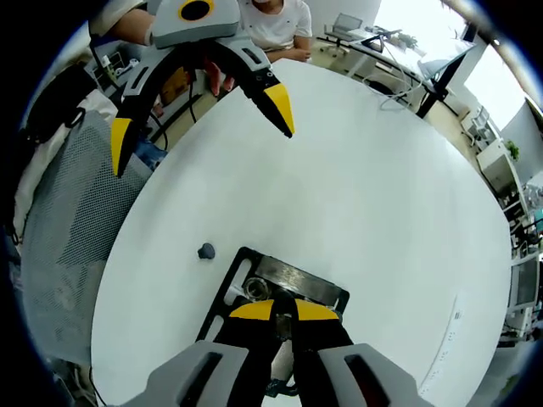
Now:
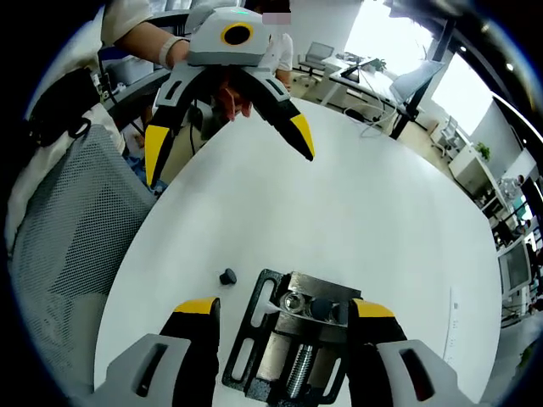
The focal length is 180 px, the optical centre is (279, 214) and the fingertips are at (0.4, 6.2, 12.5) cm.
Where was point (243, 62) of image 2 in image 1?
[213, 34]
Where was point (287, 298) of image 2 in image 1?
[250, 284]
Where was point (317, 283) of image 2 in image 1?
[292, 272]
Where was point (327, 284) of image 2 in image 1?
[304, 274]
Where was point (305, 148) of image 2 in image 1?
[283, 123]
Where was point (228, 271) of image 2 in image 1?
[206, 246]
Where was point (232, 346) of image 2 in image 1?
[203, 322]
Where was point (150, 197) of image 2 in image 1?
[147, 170]
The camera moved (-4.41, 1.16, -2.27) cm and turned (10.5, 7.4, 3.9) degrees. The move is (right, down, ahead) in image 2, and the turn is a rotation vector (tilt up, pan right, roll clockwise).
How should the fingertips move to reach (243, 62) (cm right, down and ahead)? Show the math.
Same point in image 1: (213, 34)
Lens distortion: too large to triangulate
Estimated depth ≈ 13.1 cm
Right of the camera ≈ -3.7 cm
Down from the camera ≈ -15.6 cm
Offset = (right, down, depth) - fingertips = (-3.7, -15.6, 13.1) - (0.4, 6.2, 12.5) = (-4.1, -21.8, 0.6) cm
Between the fingers? no
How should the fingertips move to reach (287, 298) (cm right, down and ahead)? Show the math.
Same point in image 1: (250, 284)
Lens distortion: small
Without the rotation = (250, 284) rotated by (-10.5, -7.4, -3.9) degrees = (228, 331)
Disparity in x = 228 - 287 = -59 px
Pixels from centre = 228 - 279 = -51 px
Depth = (focal length × move right - pixels from centre × move ahead) / disparity = (180 × (-4.41) - (-51) × (-2.27)) / (-59) = (-793.8 - 115.77) / (-59) = -909.57 / (-59) = 15.4 cm
Right of the camera ≈ 0.7 cm
Down from the camera ≈ 7.8 cm
Offset = (right, down, depth) - fingertips = (0.7, 7.8, 15.4) - (0.4, 6.2, 12.5) = (0.3, 1.6, 2.9) cm
Between the fingers? no
